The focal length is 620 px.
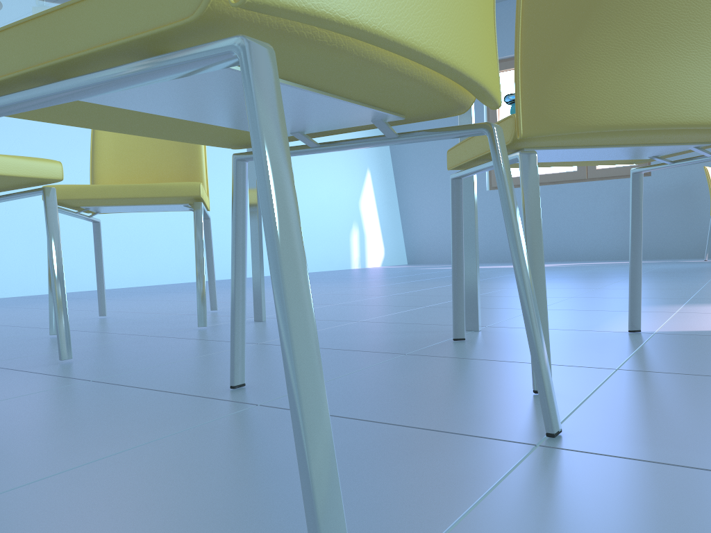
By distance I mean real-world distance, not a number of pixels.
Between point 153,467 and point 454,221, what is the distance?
0.79 m

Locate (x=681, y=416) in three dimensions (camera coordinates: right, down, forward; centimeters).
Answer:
(35, 16, 66)

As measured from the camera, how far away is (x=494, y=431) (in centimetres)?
63

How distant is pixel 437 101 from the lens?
0.59 metres

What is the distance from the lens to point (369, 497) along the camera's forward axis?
1.56ft

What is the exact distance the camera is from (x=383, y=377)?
0.91 m

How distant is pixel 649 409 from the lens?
0.69 meters

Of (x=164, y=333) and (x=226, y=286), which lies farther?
(x=226, y=286)

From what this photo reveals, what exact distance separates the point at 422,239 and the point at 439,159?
837mm

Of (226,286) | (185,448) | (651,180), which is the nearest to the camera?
(185,448)

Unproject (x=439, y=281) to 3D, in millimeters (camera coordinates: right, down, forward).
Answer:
(448, 79, 3273)

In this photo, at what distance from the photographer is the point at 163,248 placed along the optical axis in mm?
4104

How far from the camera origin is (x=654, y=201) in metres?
5.25

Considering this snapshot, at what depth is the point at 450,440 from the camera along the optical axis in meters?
0.61

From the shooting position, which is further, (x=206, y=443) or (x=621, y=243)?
(x=621, y=243)

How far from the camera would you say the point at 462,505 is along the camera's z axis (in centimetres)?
45

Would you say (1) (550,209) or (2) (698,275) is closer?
(2) (698,275)

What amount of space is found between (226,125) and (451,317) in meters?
1.08

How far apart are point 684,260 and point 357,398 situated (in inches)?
187

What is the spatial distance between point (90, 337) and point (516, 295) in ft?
4.71

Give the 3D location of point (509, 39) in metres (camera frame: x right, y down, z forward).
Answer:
(1.47, -2.16, 5.87)

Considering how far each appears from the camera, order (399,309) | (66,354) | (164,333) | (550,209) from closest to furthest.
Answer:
(66,354) → (164,333) → (399,309) → (550,209)

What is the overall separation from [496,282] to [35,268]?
250cm
